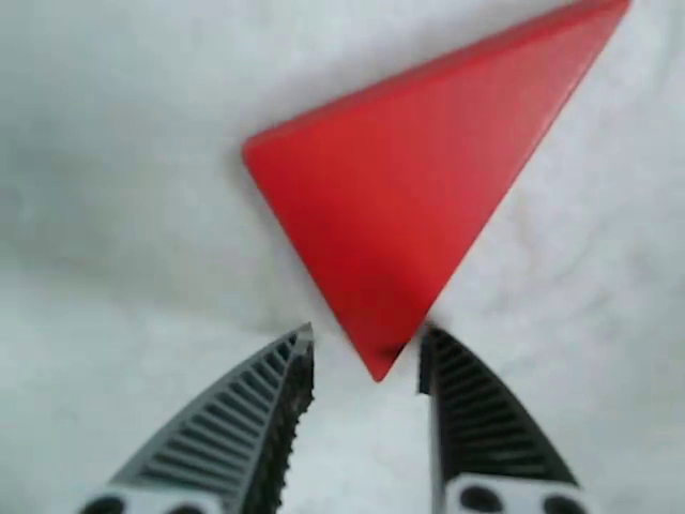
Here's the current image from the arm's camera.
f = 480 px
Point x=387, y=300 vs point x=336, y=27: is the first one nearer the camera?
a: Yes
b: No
b
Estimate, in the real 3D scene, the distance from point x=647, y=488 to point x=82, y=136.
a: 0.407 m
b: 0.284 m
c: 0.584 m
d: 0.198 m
d
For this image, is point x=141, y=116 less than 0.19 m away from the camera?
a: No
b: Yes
b
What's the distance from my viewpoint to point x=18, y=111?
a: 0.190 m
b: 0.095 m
b
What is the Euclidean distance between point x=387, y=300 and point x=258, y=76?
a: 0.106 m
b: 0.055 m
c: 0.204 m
b
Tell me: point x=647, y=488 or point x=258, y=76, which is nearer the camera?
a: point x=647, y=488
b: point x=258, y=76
b
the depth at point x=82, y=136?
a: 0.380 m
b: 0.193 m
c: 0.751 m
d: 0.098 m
d
